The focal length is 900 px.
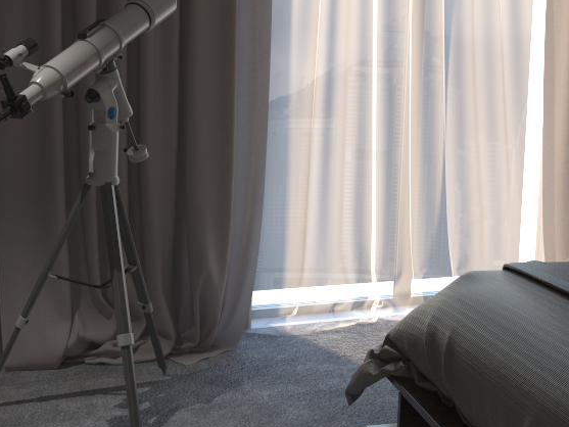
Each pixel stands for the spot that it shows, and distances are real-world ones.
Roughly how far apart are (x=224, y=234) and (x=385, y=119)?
96cm

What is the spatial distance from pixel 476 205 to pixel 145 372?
1.74 meters

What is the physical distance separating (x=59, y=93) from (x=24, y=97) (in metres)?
0.13

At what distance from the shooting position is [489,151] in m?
4.30

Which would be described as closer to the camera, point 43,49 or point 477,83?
point 43,49

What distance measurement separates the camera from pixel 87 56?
2.82 metres

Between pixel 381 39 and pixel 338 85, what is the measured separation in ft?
1.08

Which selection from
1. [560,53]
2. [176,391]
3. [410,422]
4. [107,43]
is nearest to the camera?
[410,422]

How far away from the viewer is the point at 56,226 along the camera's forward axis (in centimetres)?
351

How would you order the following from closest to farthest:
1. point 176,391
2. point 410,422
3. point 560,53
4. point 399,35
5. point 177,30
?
point 410,422 < point 176,391 < point 177,30 < point 399,35 < point 560,53

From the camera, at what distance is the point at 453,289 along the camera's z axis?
257cm

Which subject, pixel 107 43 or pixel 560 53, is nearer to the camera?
pixel 107 43

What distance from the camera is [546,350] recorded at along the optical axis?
1956 mm

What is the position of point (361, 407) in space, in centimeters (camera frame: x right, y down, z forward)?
(26, 66, 312)

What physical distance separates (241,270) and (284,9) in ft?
3.65

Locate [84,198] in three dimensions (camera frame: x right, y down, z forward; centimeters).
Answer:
(-63, -5, 301)

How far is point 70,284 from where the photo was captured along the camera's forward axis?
3623mm

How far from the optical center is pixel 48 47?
11.3ft

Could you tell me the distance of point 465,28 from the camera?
4114 mm

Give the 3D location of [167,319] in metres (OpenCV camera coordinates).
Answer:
(-0.44, 0.40, 3.61)

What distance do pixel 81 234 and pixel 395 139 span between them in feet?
4.61

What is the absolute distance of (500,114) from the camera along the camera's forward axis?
168 inches

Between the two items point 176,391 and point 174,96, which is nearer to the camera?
point 176,391
